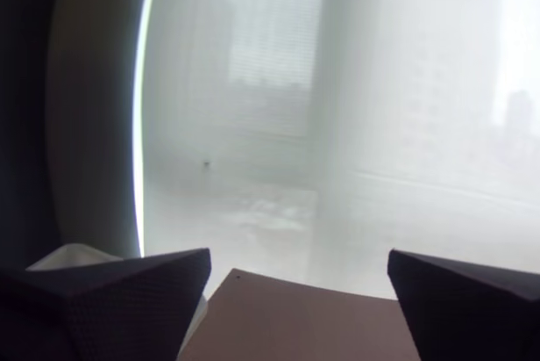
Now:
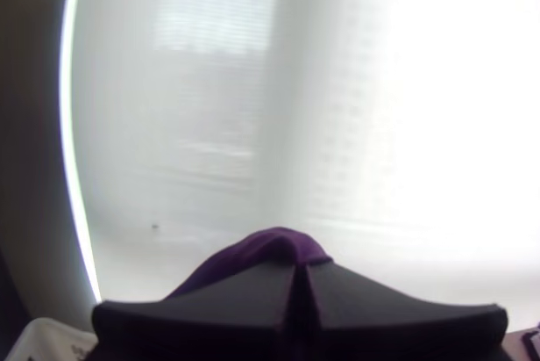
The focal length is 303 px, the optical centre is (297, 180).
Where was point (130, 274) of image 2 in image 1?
[177, 222]
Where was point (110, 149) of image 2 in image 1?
[174, 94]
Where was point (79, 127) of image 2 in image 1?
[147, 77]
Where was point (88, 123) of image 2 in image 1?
[157, 73]
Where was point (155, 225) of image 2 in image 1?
[207, 162]
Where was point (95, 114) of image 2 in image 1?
[164, 64]
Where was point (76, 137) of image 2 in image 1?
[144, 86]
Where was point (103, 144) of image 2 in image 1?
[168, 90]
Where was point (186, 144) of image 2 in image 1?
[242, 84]
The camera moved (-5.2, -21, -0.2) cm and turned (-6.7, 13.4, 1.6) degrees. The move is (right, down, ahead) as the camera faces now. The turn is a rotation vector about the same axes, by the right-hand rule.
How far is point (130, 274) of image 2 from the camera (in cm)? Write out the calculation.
Same point in image 1: (177, 222)
Lens distortion: too large to triangulate
Depth ≈ 69.3 cm
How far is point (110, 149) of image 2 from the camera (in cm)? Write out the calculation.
Same point in image 1: (174, 94)
Lens distortion: too large to triangulate
Depth ≈ 57.4 cm
